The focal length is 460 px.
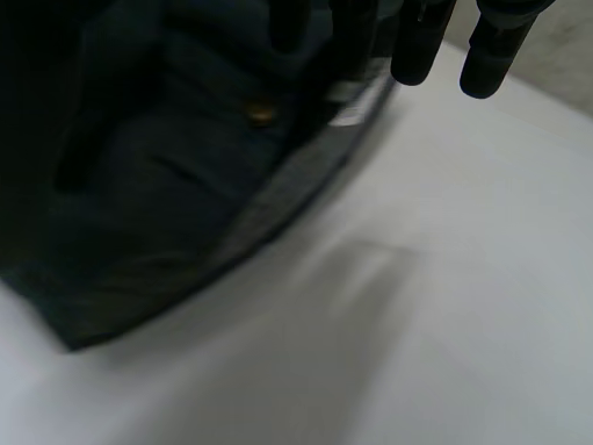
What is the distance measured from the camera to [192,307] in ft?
0.650

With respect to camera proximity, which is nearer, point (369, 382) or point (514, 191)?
point (369, 382)

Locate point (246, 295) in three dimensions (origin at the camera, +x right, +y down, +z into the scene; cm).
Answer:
(-2.3, 3.4, 21.2)

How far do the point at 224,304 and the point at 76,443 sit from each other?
80 millimetres

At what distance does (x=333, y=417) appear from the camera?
18.0cm

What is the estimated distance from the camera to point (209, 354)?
18.5 cm

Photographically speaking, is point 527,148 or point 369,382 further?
point 527,148

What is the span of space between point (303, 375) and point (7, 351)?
0.116 metres

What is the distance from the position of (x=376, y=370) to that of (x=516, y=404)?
69mm

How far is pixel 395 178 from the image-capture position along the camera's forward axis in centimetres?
33.0

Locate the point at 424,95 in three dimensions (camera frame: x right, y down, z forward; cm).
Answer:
(12.8, -12.7, 47.3)

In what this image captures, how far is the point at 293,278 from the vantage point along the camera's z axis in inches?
9.00

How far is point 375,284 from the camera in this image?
24.4 centimetres

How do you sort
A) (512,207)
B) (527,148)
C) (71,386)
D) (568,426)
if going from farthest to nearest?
(527,148), (512,207), (568,426), (71,386)

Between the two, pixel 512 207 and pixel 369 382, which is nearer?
pixel 369 382

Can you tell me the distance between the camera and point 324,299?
225 mm

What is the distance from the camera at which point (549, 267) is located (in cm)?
30.7

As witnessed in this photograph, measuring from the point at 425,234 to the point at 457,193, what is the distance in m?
0.071

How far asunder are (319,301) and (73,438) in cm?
12.0

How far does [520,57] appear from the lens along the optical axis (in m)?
0.645

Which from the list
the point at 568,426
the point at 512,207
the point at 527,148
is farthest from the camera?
the point at 527,148

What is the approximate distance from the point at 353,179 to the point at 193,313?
15.8cm

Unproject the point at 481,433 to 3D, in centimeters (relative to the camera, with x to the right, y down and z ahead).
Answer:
(7.8, 9.0, 19.6)
